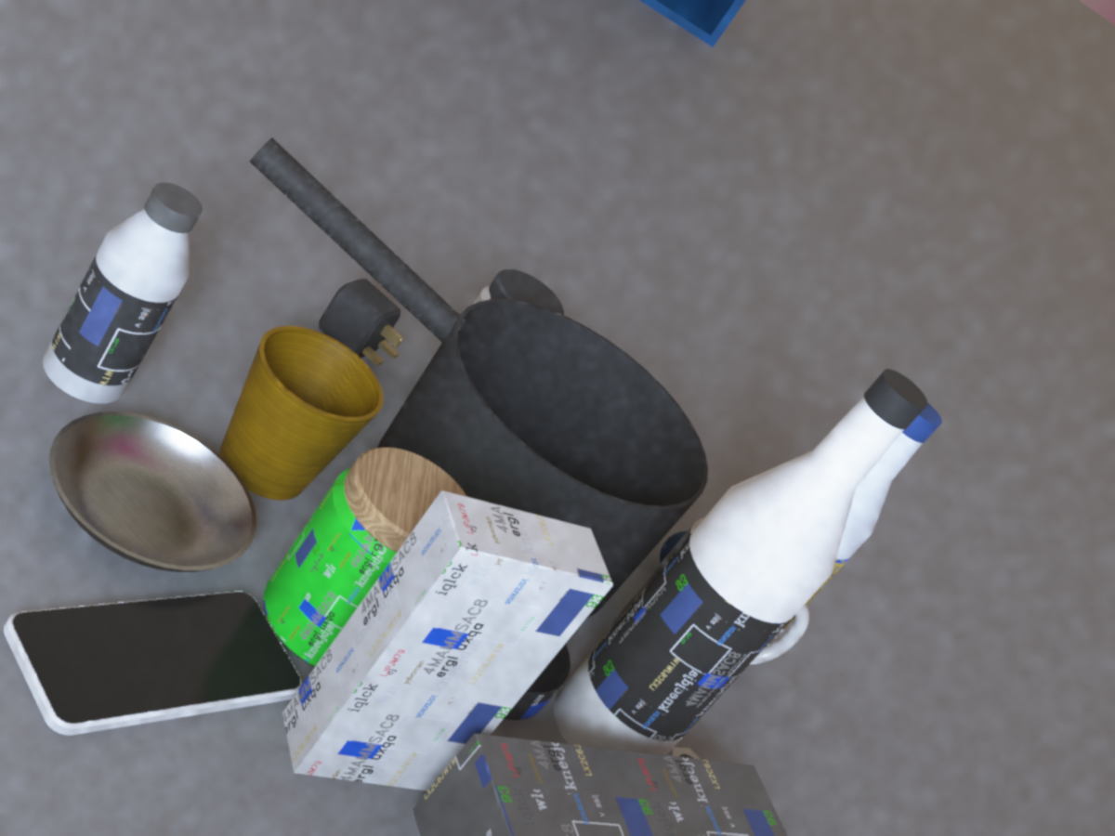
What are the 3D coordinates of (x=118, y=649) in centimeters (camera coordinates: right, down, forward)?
(-22.5, 11.9, 82.0)

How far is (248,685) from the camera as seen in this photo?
852mm

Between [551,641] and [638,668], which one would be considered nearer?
[551,641]

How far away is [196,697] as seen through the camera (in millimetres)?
825

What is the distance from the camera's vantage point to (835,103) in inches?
98.54

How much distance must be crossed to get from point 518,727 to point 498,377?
29.3 cm

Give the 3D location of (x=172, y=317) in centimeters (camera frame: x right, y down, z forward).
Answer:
(-26.1, -6.8, 108.1)

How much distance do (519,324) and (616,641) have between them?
0.273 meters

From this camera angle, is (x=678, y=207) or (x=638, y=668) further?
(x=678, y=207)

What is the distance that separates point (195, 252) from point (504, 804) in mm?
530

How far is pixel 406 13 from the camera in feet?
5.759

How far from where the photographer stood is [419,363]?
47.82 inches

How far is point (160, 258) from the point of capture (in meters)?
0.919

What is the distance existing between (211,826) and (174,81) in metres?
0.751

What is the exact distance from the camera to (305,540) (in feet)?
2.907

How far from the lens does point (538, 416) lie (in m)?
1.183

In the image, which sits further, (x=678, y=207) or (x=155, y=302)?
(x=678, y=207)
